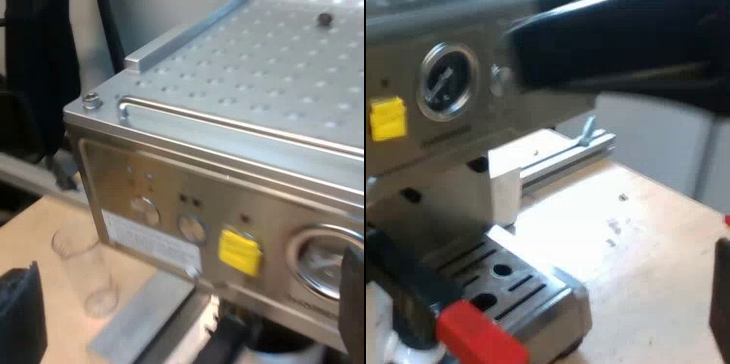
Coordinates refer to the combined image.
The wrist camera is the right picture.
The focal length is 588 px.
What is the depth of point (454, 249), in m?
0.556
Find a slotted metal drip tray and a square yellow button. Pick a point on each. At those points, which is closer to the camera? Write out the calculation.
Slotted metal drip tray: pixel (516, 283), depth ≈ 52.0 cm
Square yellow button: pixel (387, 118), depth ≈ 30.2 cm
Comparison: 30.2 < 52.0
Closer to the camera: square yellow button
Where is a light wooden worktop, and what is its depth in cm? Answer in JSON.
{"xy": [652, 239], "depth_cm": 69.1}
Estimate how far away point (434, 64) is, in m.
0.317
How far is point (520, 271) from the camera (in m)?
0.536
